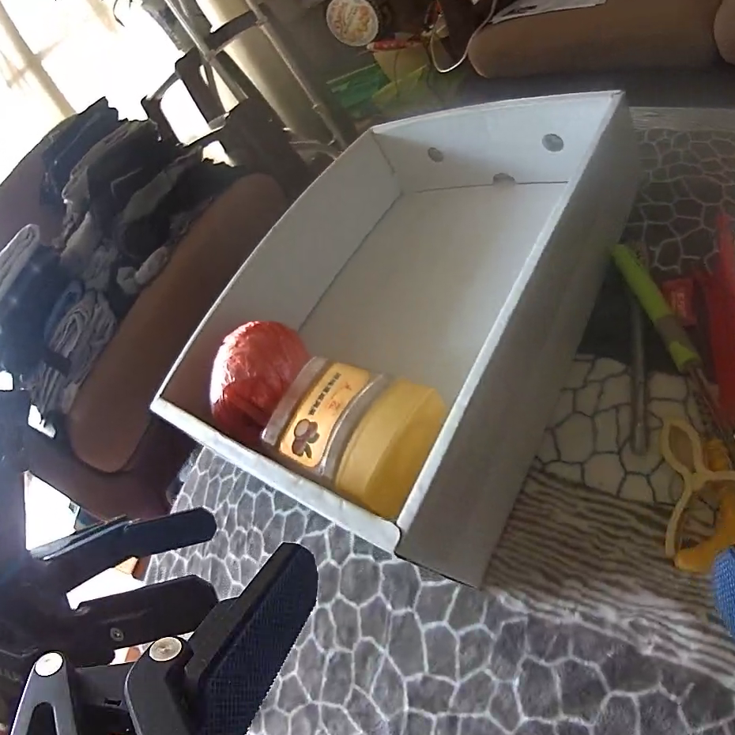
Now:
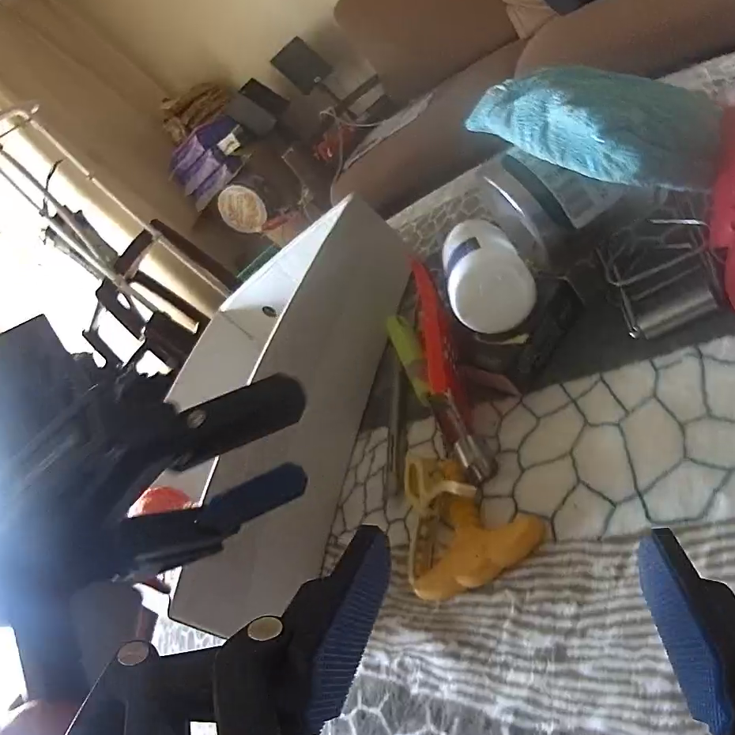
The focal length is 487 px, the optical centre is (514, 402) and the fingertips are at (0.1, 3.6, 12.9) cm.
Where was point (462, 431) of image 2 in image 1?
out of view
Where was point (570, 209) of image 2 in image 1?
out of view
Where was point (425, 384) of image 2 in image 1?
[691, 353]
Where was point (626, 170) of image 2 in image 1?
out of view
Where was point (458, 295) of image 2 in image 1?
out of view
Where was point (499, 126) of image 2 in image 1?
out of view
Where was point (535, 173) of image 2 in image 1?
out of view
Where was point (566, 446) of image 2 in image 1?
out of view
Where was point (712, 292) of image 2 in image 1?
out of view
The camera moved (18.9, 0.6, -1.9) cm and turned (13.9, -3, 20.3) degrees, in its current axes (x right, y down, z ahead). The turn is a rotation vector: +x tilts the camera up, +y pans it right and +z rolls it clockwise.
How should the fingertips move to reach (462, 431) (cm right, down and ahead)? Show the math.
In image 1: out of view, so can't triangulate
Depth by eye ≈ 28.0 cm
Right of the camera = (x - centre x) × depth / focal length = (462 - 514) × 28.0 / 487 = -3.0 cm
Down from the camera = (y - centre y) × depth / focal length = (431 - 402) × 28.0 / 487 = 1.7 cm
From the fingertips = (right, down, depth) - fingertips = (-3.0, 1.7, 28.0) - (0.1, 3.6, 12.9) = (-3.1, -1.9, 15.1) cm
Between the fingers? no
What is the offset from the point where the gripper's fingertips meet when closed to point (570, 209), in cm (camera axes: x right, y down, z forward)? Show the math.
In image 1: out of view, so can't triangulate
Depth by eye ≈ 24.6 cm
Right of the camera ≈ 3.0 cm
Down from the camera ≈ -10.4 cm
From the fingertips = (right, down, depth) - fingertips = (3.0, -10.4, 24.6) - (0.1, 3.6, 12.9) = (2.9, -14.0, 11.7) cm
Between the fingers? no
